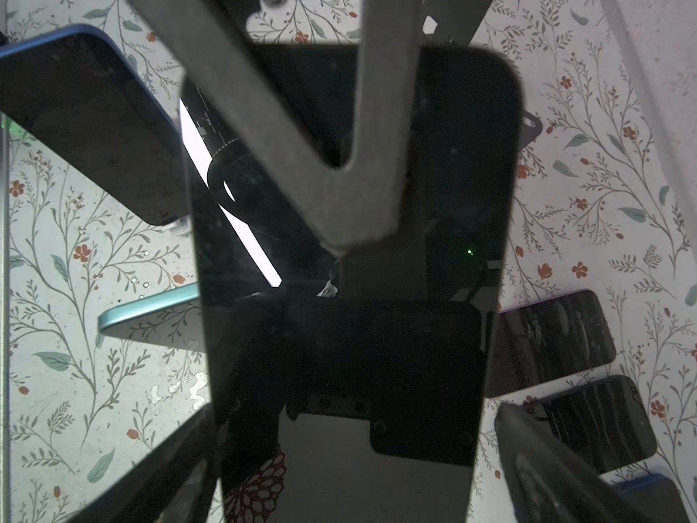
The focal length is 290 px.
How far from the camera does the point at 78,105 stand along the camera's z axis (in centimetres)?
18.3

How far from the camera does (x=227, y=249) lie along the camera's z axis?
75mm

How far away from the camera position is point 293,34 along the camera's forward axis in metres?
0.34

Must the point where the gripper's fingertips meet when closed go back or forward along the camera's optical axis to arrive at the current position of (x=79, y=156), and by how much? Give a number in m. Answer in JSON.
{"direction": "forward", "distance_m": 0.111}

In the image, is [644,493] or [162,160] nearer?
[162,160]

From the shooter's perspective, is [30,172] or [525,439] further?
[30,172]

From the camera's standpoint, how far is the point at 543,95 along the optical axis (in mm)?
332

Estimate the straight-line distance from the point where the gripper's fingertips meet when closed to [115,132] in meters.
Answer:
0.23

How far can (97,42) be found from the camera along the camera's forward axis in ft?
0.54

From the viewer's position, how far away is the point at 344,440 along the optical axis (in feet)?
0.28

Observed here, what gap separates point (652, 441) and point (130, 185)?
1.689 ft

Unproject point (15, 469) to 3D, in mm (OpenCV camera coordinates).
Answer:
(-287, 167, 271)

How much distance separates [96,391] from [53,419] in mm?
40

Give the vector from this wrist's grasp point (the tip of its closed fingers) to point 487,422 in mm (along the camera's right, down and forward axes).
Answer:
(132, 98, 186)

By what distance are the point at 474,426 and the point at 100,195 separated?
379mm

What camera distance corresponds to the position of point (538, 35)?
34.3 centimetres

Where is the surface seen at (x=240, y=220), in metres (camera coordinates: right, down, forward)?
(-0.026, -0.009, 0.072)

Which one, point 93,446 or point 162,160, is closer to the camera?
point 162,160

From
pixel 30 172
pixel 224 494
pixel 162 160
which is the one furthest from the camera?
pixel 30 172

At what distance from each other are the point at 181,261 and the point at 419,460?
0.29 m

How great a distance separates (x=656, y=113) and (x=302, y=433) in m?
0.53

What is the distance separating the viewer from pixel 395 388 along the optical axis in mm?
77

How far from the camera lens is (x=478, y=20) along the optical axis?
24.2 cm

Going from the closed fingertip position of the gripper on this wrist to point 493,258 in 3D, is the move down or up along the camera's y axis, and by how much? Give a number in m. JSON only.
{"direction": "up", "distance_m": 0.048}

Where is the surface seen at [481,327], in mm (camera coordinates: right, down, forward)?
(31, 14, 68)

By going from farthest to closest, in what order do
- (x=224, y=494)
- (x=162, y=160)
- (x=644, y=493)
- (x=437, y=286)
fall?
(x=644, y=493), (x=162, y=160), (x=224, y=494), (x=437, y=286)

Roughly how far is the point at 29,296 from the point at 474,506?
455 millimetres
